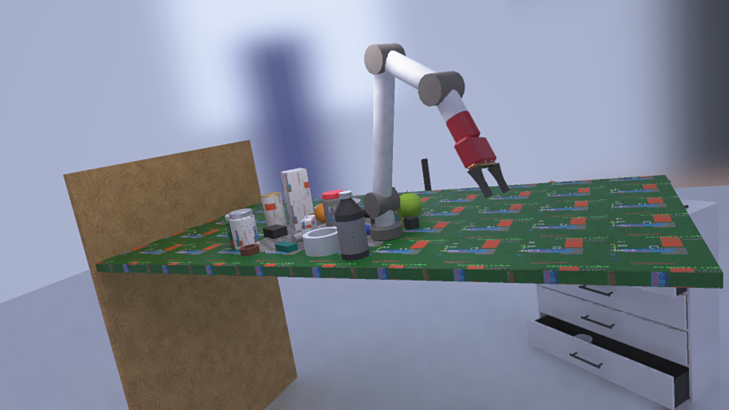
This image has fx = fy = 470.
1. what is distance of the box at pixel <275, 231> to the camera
around 1.44 meters
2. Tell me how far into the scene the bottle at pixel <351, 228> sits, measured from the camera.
around 1.09 meters
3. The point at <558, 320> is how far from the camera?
around 2.40 meters
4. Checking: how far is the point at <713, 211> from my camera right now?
around 1.71 meters
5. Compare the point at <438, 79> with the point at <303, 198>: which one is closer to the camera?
the point at <438, 79>
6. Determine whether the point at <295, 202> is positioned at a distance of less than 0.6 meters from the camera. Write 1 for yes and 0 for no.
0
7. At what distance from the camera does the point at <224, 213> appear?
around 2.00 meters
